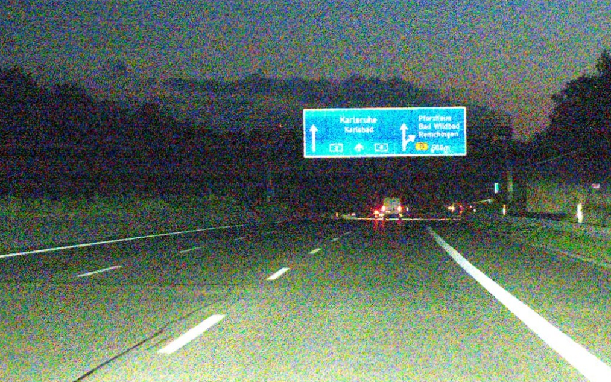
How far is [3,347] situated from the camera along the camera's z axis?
20158 millimetres

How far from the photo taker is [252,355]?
19.3m

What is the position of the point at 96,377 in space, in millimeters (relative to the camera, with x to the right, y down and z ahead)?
(-1685, 1494, 16712)

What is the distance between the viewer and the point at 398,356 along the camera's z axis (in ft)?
63.6

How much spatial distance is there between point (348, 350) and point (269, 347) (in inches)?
39.5

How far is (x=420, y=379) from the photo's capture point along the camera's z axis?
16984 mm

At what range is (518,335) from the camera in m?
22.6

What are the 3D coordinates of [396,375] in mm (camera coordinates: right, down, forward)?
(762, 1526, 17232)

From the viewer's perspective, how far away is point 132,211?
257ft

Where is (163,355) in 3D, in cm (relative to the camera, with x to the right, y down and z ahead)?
(-131, 150, 1911)

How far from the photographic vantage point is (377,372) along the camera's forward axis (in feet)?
58.3

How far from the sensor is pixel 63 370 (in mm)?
17536

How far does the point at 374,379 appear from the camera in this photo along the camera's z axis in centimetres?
1691
